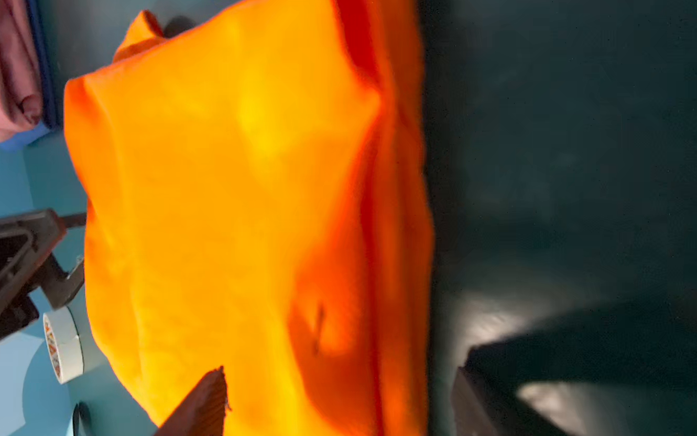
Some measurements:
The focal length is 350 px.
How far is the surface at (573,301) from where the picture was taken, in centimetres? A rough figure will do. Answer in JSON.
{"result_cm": 8}
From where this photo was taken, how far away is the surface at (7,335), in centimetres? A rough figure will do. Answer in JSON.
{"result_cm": 23}
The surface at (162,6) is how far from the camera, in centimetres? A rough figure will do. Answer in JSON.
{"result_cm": 17}
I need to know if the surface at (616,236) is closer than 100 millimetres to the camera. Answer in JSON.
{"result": true}
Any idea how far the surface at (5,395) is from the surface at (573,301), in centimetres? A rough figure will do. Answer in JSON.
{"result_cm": 84}
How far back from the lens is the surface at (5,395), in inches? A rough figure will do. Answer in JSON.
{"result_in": 23}
